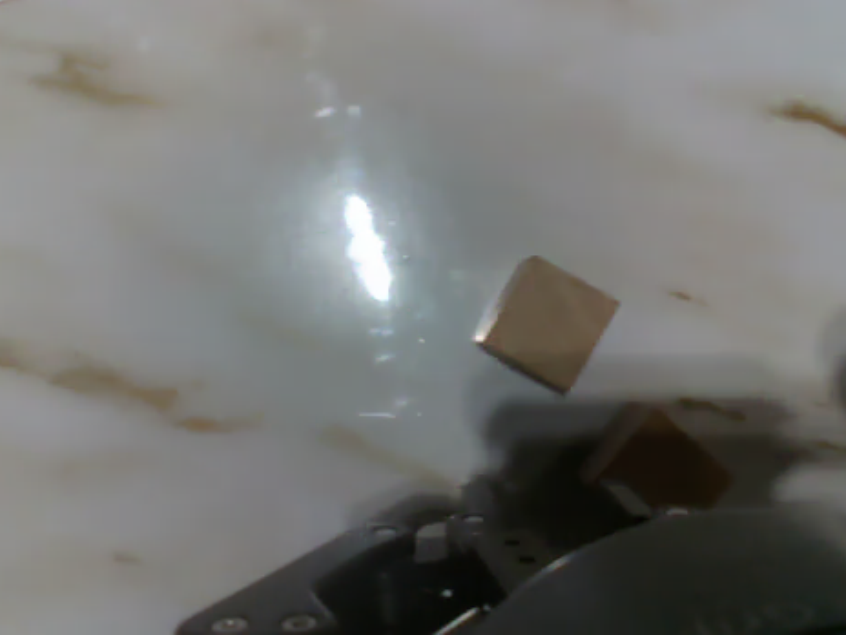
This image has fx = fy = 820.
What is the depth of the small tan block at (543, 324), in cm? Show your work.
Physical span ≈ 3.1 cm
Opposite edges: (519, 369), (572, 275)
Span in pixels = √((572 − 519)² + (369 − 275)²) = 108 px
Distance = focal length × physical span / span in pixels = 820 × 3.1 / 108 = 23.5 cm
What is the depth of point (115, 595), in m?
0.265
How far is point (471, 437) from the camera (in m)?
0.265
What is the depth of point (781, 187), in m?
0.266
